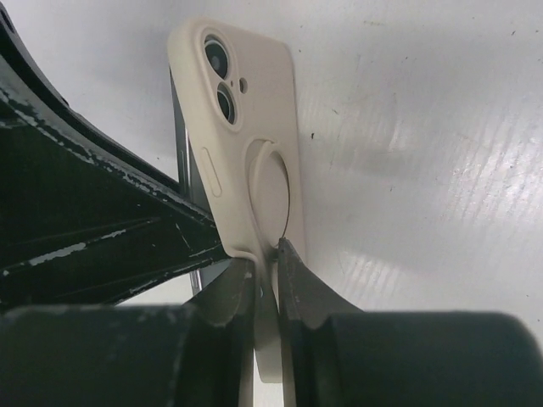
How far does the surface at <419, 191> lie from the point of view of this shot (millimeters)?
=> 165 mm
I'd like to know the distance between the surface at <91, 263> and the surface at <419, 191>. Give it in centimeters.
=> 14.9 cm
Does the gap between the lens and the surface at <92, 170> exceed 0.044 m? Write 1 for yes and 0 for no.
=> 1
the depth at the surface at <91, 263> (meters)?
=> 0.113 m
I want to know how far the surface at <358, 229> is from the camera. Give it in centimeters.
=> 18.0 cm
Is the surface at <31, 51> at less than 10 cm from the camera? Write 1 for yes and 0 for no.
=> 0
